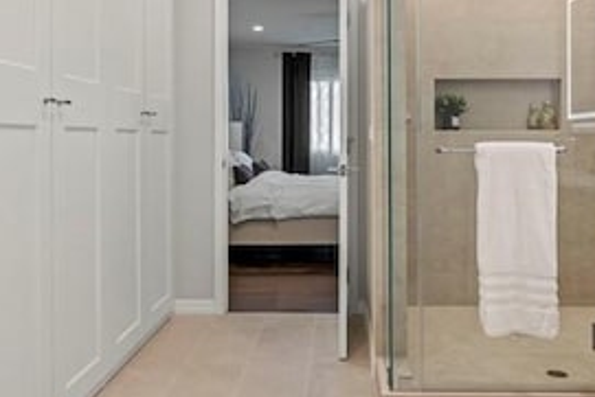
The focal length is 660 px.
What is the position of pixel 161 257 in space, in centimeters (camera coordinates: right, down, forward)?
(-78, 33, 395)

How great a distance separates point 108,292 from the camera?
9.90 ft

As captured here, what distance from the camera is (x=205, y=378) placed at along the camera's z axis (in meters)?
3.12

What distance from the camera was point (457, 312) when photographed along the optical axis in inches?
108

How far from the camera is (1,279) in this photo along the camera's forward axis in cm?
207

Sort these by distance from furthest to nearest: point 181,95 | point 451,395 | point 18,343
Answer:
point 181,95, point 451,395, point 18,343

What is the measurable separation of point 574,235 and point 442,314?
63 cm

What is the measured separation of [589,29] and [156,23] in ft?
7.57

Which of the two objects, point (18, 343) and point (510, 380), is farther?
point (510, 380)

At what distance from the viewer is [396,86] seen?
106 inches

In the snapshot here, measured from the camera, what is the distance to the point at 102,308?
9.63 ft

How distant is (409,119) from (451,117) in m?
0.17

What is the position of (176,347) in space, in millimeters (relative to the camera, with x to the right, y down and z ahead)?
(-625, 772, 3601)

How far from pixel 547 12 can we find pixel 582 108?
0.42 meters

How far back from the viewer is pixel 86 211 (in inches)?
108

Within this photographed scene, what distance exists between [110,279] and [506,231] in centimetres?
173

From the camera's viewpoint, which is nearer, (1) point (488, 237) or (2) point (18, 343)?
(2) point (18, 343)

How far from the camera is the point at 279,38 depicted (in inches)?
329

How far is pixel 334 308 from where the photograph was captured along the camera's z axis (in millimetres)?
4439

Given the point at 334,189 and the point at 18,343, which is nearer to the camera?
the point at 18,343

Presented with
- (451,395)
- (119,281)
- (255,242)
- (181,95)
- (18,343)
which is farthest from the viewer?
(255,242)

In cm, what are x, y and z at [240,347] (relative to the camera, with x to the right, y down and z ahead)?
(-29, 77, 359)

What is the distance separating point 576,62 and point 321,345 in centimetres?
195
